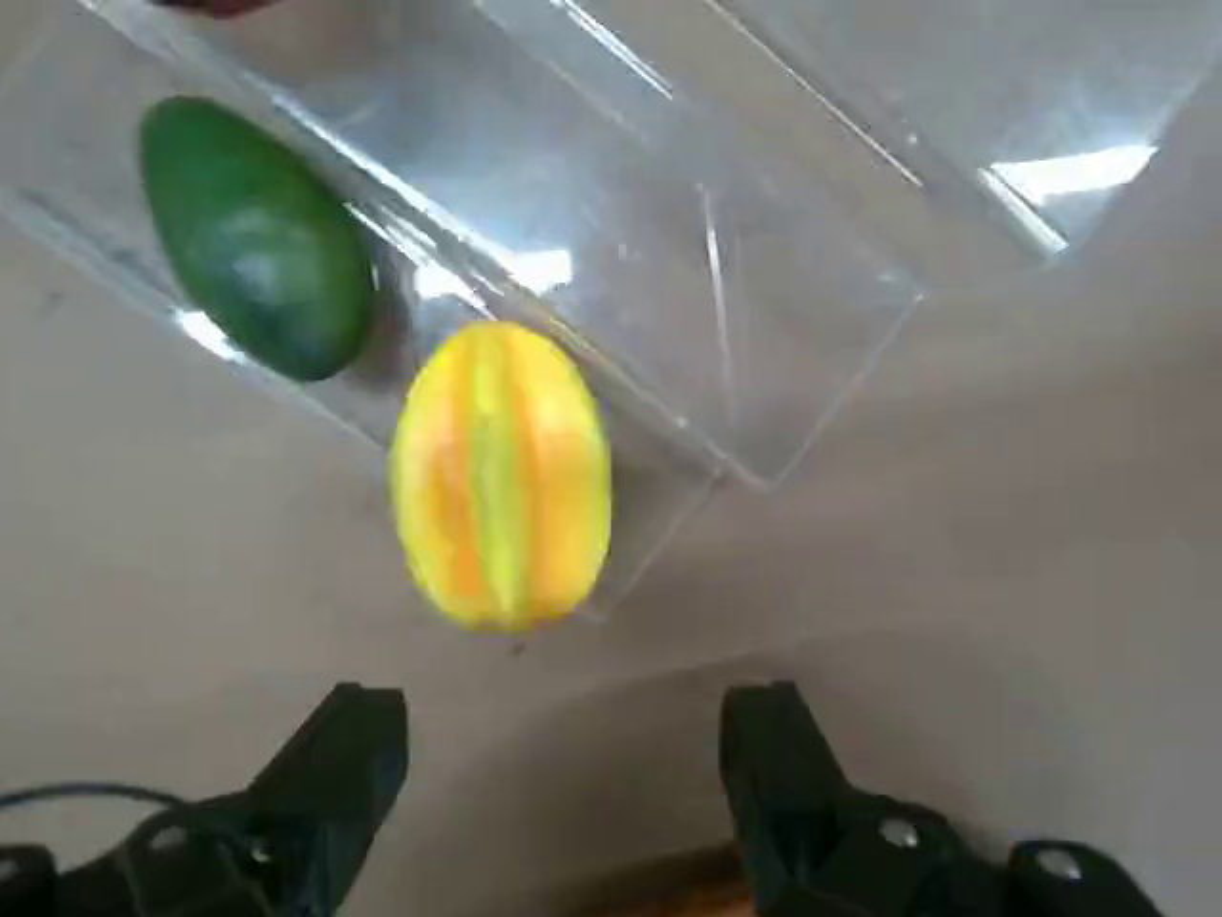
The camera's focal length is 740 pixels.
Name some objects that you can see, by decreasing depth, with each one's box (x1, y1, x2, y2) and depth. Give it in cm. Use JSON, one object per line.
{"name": "clear plastic container", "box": [710, 0, 1222, 256], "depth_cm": 31.8}
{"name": "clear plastic container", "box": [86, 0, 930, 485], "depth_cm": 31.5}
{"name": "clear plastic container", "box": [0, 4, 718, 611], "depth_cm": 28.0}
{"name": "yellow star fruit", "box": [390, 321, 613, 630], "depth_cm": 22.7}
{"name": "green avocado", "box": [139, 97, 374, 382], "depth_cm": 21.4}

